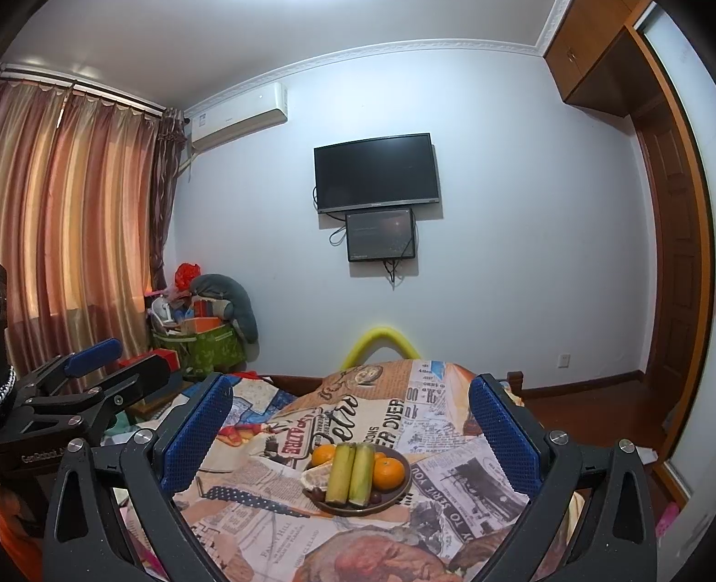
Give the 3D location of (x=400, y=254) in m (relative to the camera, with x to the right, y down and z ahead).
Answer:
(0.240, -0.208, 1.580)

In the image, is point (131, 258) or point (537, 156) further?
point (131, 258)

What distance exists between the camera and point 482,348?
1.608 metres

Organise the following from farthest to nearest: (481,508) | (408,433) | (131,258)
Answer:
1. (131,258)
2. (408,433)
3. (481,508)

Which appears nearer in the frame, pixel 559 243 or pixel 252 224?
pixel 559 243

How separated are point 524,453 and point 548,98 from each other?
7.374ft

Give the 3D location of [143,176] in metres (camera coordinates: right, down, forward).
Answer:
(-1.664, -0.914, 1.616)

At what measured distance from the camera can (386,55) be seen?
1.500 meters

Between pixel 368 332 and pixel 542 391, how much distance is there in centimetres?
126.4

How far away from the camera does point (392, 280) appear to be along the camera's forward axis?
168.5cm

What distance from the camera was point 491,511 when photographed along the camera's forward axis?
31.7 cm

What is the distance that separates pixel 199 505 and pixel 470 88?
226.7cm

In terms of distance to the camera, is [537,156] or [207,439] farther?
[537,156]

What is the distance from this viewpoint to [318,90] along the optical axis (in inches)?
64.50

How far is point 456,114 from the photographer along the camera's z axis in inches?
57.81

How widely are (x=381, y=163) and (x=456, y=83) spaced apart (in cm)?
83.4

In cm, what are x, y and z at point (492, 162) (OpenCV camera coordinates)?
(82.0, -78.1, 146.4)

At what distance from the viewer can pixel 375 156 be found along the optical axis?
60.88 inches

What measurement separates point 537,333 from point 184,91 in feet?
10.468

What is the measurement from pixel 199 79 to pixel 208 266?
5.130 ft

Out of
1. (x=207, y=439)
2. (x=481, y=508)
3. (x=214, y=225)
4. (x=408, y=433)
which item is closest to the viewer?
(x=207, y=439)

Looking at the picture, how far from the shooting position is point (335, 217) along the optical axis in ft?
5.640

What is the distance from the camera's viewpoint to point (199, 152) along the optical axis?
191.0cm
